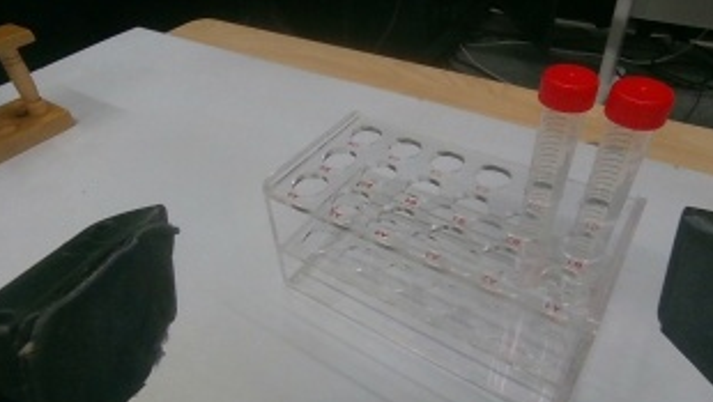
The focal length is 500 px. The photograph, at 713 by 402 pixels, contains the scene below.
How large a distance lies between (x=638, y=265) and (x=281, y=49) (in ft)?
1.478

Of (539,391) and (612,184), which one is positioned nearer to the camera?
(612,184)

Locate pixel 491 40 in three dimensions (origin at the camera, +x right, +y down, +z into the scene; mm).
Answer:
(545, -651, 2002)

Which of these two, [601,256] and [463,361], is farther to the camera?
[463,361]

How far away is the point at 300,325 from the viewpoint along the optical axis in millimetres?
263

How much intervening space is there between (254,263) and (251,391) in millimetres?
83

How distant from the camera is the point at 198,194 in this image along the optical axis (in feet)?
1.164

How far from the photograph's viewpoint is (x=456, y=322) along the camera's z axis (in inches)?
9.70

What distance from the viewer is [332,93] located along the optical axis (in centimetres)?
45.5

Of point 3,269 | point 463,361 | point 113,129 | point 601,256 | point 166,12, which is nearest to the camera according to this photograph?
point 601,256

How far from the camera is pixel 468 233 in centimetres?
21.0

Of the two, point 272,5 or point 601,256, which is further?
point 272,5

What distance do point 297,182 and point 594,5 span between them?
2075 mm

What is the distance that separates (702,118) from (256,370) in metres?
1.661

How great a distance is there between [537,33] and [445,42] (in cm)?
33.3

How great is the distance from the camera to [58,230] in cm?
33.6

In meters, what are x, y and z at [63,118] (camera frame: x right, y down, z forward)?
(-0.253, -0.071, 0.432)

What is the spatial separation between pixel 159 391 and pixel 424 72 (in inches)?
15.39

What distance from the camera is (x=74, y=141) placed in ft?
1.383

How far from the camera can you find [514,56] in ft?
6.186

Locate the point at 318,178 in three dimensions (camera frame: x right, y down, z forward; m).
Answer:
(-0.019, -0.011, 0.248)

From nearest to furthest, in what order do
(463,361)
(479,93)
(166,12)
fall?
(463,361) → (479,93) → (166,12)

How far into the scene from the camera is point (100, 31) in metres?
1.268
